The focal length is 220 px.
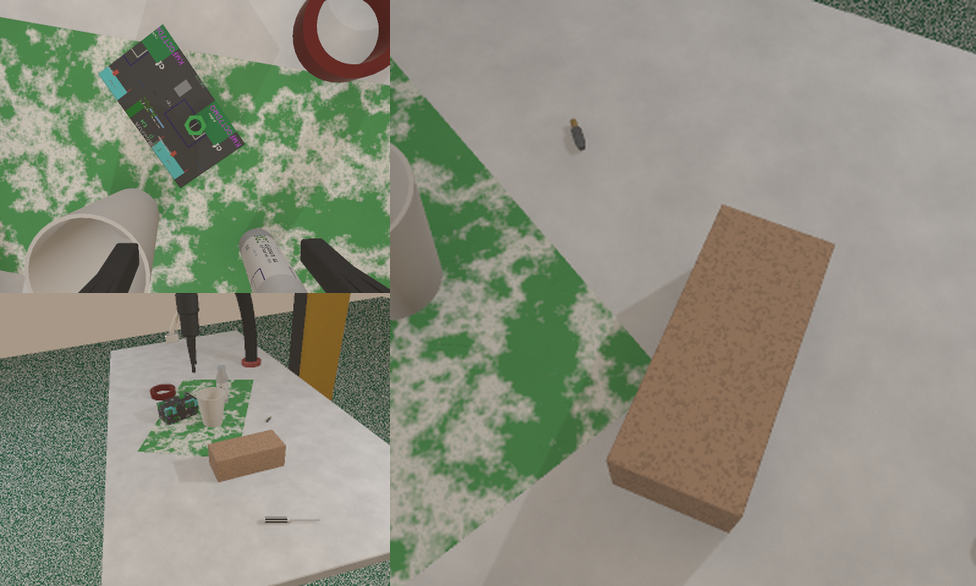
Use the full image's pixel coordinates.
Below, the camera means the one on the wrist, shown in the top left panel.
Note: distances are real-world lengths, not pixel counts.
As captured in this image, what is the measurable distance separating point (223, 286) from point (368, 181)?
8.18 inches

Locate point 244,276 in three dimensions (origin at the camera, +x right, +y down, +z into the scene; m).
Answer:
(0.060, 0.156, 0.267)

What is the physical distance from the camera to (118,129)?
0.828ft

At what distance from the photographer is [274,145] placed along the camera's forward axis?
0.250 m

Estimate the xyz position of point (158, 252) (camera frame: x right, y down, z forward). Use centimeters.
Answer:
(-4.4, 12.8, 26.7)

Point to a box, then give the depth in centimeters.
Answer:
[168, 105], 18.9 centimeters

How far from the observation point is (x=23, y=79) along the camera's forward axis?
250 mm

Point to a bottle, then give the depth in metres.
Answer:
[267,265], 0.195 metres

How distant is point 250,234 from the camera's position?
0.251 metres

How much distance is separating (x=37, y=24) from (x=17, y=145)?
0.139 metres

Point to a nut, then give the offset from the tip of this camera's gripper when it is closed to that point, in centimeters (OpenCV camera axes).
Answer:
[195,132], offset (-1.0, -5.8, 8.5)

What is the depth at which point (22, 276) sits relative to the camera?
275 mm

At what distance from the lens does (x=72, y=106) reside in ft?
0.824

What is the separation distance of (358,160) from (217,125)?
17.7 centimetres

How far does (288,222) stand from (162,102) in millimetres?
199

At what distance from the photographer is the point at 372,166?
249 millimetres

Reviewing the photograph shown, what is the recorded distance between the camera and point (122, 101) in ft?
0.624

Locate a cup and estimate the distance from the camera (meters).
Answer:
[92, 242], 0.227 meters
